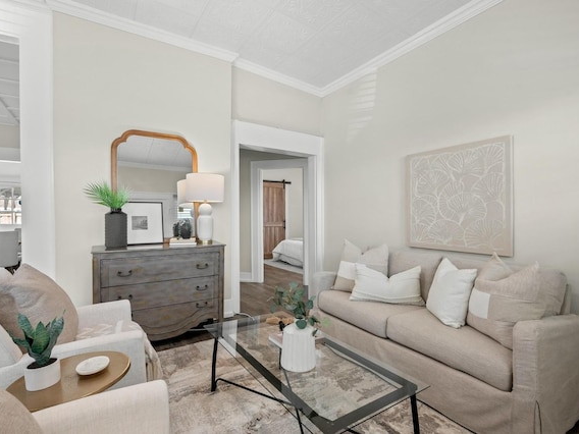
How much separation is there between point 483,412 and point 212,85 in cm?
364

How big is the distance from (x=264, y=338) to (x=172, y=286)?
1.25 metres

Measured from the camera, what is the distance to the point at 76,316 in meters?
1.88

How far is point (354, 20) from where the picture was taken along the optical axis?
112 inches

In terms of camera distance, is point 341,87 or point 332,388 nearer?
point 332,388

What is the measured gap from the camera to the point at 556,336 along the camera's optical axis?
1581 mm

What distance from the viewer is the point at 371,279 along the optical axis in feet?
8.86

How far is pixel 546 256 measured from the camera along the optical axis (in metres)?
2.17

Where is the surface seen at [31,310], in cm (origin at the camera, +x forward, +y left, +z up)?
(151, 122, -44)

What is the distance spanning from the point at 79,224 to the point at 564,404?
3698 mm

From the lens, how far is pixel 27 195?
2.68 metres

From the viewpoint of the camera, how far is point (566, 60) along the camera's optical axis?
6.86 ft

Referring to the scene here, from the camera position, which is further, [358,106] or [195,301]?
[358,106]

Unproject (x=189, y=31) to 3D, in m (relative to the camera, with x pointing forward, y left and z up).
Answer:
(3.12, 0.99, 1.85)

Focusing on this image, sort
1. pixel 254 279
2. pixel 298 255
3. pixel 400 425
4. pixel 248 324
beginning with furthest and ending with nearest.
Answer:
pixel 298 255, pixel 254 279, pixel 248 324, pixel 400 425

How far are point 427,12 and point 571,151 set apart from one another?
167 cm

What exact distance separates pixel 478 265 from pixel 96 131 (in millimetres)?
3472

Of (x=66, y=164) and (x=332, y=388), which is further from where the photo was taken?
(x=66, y=164)

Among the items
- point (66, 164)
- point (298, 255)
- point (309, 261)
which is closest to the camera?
point (66, 164)

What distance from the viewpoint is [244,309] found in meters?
3.97

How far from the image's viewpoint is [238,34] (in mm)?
3135

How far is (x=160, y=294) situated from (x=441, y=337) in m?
2.28

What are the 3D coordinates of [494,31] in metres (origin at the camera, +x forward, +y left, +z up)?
(2.48, -1.68, 1.52)
